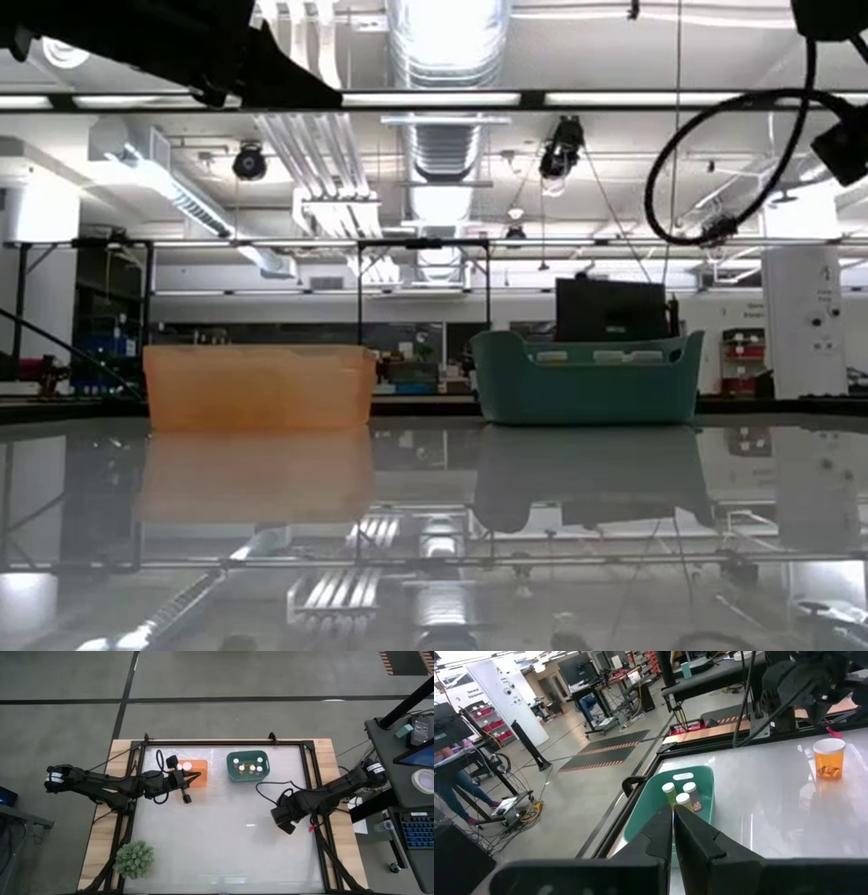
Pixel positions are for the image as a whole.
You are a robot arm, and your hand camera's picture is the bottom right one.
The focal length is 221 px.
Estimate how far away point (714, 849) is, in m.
0.062
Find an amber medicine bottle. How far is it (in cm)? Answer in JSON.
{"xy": [828, 761], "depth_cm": 38.7}
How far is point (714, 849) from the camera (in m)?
0.063
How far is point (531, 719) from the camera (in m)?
4.719
